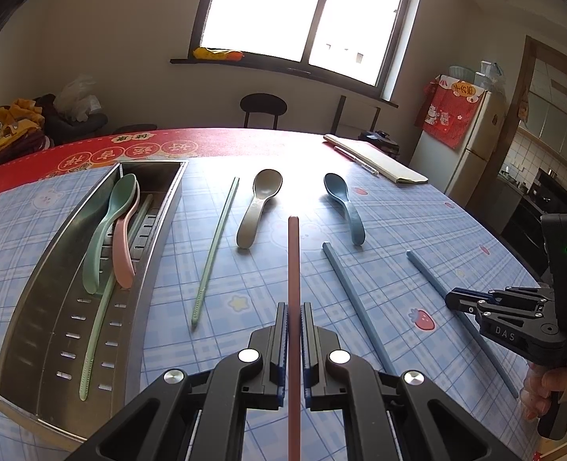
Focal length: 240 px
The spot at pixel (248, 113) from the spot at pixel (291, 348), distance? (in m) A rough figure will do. 1.27
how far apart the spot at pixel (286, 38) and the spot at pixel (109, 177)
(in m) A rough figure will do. 1.44
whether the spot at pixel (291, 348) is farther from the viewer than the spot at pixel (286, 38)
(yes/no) No
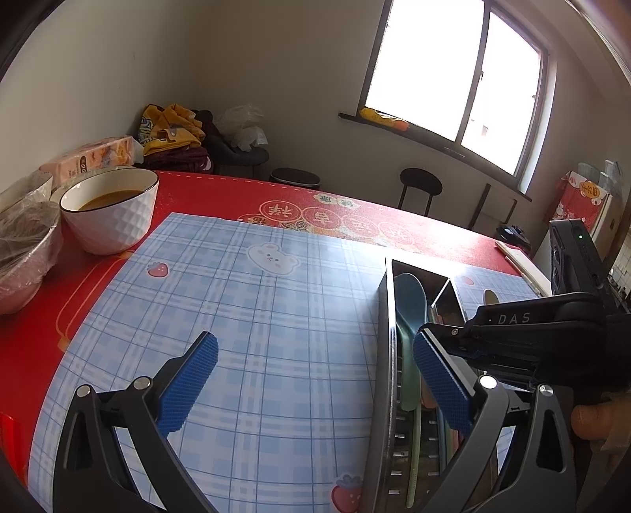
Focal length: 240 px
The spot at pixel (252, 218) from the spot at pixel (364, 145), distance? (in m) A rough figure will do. 0.98
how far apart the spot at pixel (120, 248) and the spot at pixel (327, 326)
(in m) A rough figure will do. 0.26
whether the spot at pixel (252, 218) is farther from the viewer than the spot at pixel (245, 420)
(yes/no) Yes
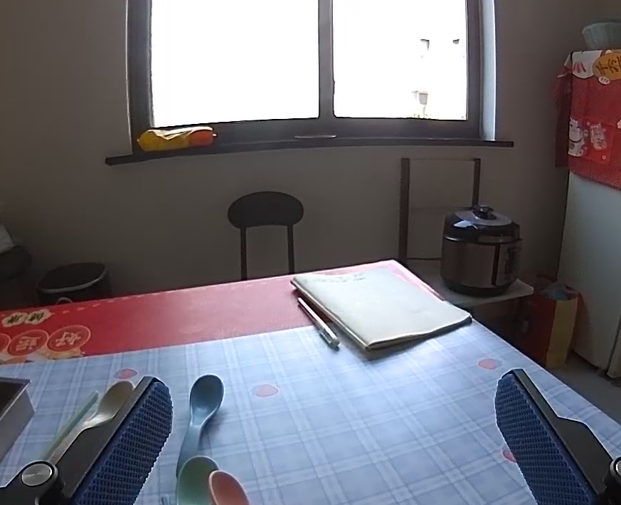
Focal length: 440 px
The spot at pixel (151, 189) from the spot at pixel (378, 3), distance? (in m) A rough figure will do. 1.13
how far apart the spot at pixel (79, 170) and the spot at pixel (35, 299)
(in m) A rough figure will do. 0.46
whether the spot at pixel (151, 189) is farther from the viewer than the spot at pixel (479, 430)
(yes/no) Yes
